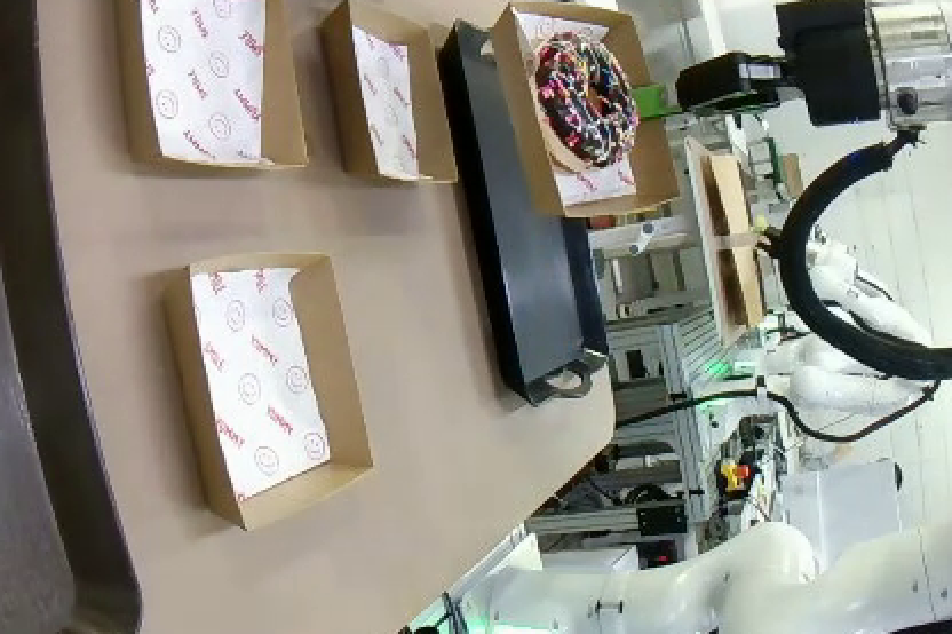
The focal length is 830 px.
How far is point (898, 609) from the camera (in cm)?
78.7
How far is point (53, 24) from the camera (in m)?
0.336
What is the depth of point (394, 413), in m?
0.613
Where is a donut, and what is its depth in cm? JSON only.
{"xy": [582, 88], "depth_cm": 49.5}
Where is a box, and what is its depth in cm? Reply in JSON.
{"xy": [312, 289], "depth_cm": 51.0}
